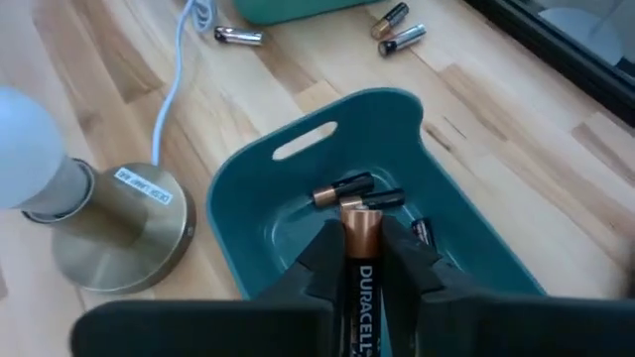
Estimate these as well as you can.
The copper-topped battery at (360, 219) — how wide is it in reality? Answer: Approx. 1.0 cm.
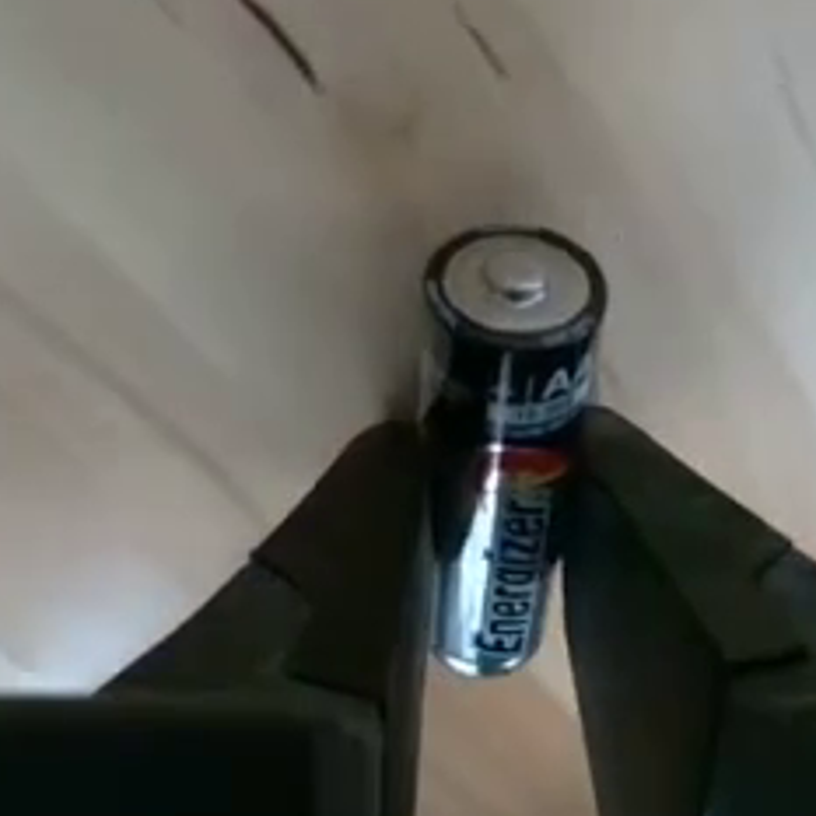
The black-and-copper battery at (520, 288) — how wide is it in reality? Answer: Approx. 1.2 cm.
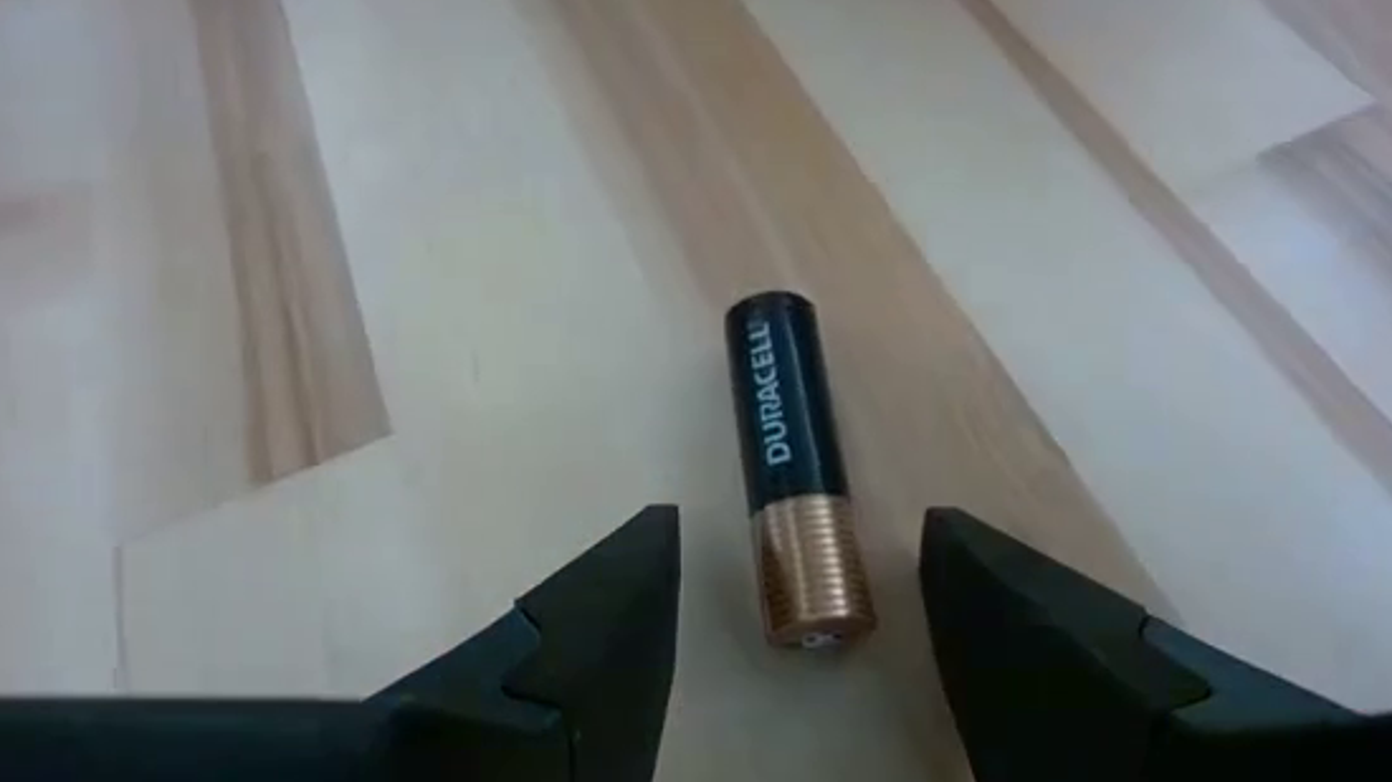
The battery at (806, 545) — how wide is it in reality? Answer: Approx. 1.2 cm.
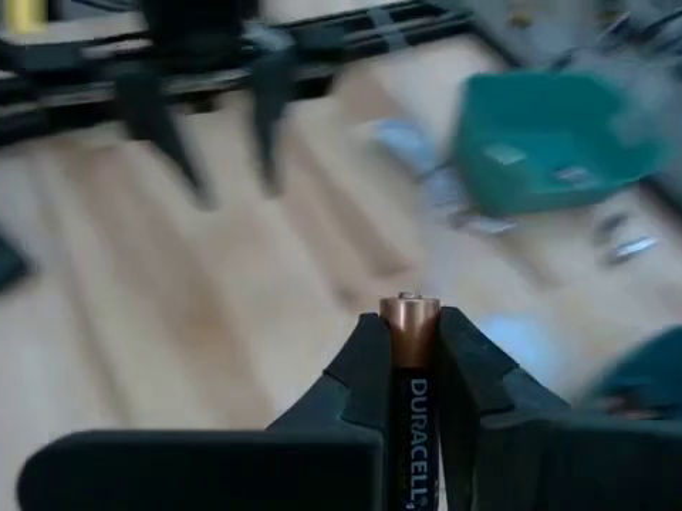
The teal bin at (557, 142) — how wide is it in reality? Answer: Approx. 21.9 cm.
